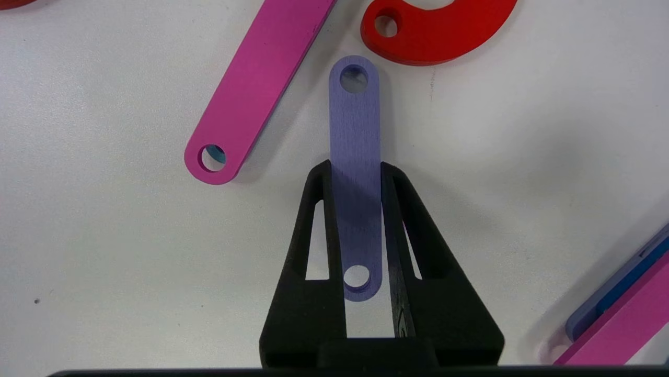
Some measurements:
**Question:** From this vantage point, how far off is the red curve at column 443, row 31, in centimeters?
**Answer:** 12.0 cm.

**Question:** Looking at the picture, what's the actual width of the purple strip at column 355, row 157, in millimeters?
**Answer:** 17 mm.

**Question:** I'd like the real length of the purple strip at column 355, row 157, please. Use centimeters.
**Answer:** 8.7 cm.

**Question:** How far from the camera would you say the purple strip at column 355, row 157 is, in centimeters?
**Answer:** 11.4 cm.

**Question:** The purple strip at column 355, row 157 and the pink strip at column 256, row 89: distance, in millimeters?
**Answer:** 41 mm.

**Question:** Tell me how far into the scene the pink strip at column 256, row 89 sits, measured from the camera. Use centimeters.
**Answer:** 11.5 cm.

